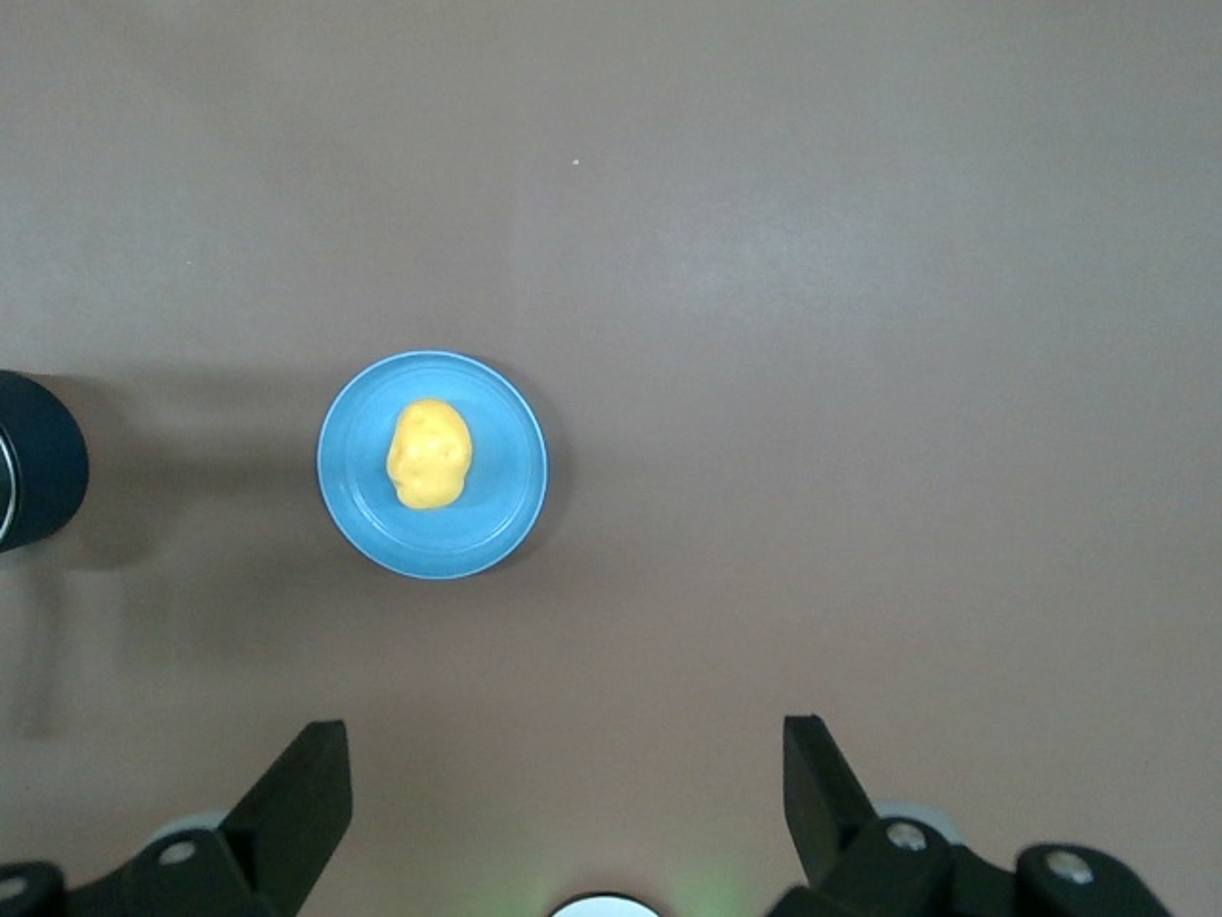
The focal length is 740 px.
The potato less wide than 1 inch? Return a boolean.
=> false
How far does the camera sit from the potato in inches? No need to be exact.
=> about 23 inches
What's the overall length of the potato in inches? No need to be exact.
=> about 4 inches
